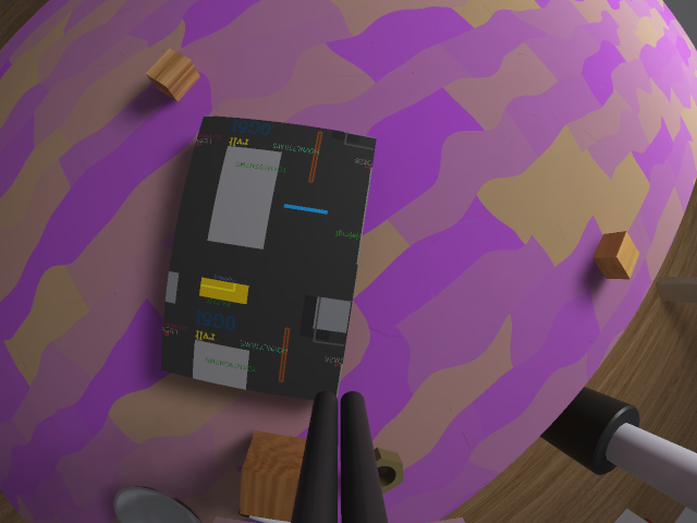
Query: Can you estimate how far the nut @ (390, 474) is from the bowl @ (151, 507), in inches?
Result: Roughly 8.7 inches.
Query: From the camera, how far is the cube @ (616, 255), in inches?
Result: I'd say 8.6 inches.
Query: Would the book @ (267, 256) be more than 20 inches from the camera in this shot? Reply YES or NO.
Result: NO
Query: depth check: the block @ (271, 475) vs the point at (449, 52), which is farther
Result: Probably the point at (449, 52).
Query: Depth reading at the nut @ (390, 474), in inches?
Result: About 8.4 inches.
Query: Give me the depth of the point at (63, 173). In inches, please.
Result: About 7.8 inches from the camera.
